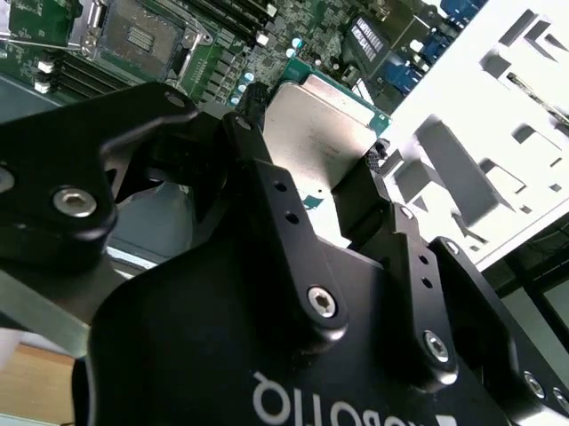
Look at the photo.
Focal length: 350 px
1. pixel (530, 274) vs the cpu located at (324, 124), which is further away
Pixel (530, 274)
2. Check if pixel (206, 317) is closer to camera than pixel (449, 93).
Yes
3. Is pixel (413, 393) farther from the camera than pixel (225, 118), or is it the other way around?
Pixel (225, 118)
4. quick q: pixel (45, 36) under 12 centimeters from the cam?
No
5. Pixel (45, 36) to pixel (530, 274), how far?
170.2 centimeters
6. distance camera pixel (544, 42)
29.0 centimeters
